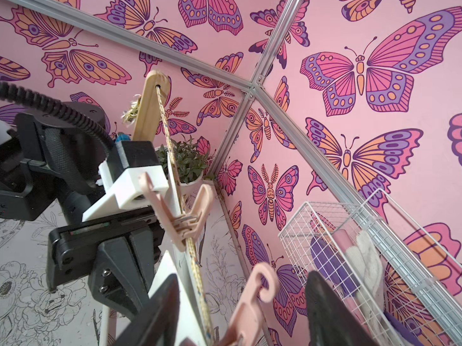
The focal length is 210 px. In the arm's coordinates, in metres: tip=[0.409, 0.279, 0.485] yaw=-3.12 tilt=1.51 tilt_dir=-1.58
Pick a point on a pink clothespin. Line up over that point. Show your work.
Pink clothespin: at (183, 227)
Where the gripper would land: (237, 294)
Error right in the image ≈ -0.031 m
Error up in the image ≈ 0.040 m
Image right, in the arm's axes = (cos(yaw), sin(yaw)) = (cos(-3.12), sin(-3.12)) = (-1.000, -0.022)
Image up, in the arm's axes = (-sin(yaw), cos(yaw)) = (0.022, -1.000)
Move = error right × image right + error up × image up = -0.031 × (-1.000, -0.022) + 0.040 × (0.022, -1.000) = (0.032, -0.039) m
Target = tip + move = (0.409, 0.279) + (0.032, -0.039) = (0.441, 0.240) m
Distance to move = √(0.032² + (-0.039)²) = 0.050 m
Lined up before moving (within 0.02 m)? 0.050 ≥ 0.02, so no
